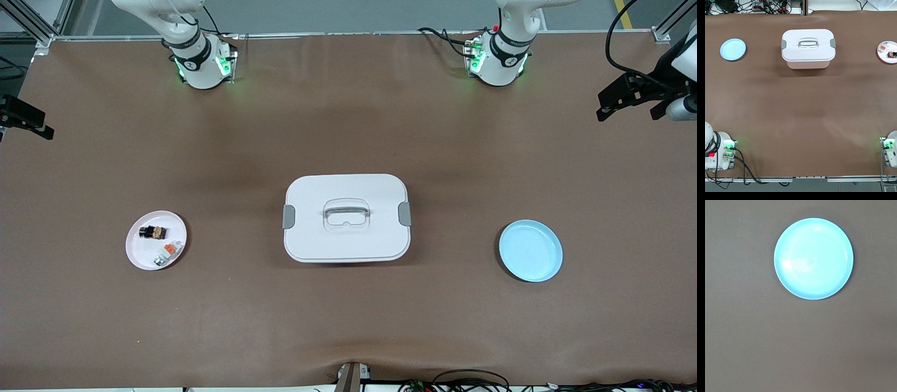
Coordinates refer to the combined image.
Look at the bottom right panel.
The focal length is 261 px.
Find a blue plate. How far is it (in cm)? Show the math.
Location: (813, 258)
Endpoints: (813, 218), (813, 299)
Size in the image = 299 − 218 = 81 px
Physical size ≈ 18.5 cm
Distance from the camera = focal length × physical size ÷ size in the image = 261 × 18.5 ÷ 81 = 59.6 cm
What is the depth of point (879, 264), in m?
0.619
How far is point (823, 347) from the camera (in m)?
0.659
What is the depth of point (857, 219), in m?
0.604
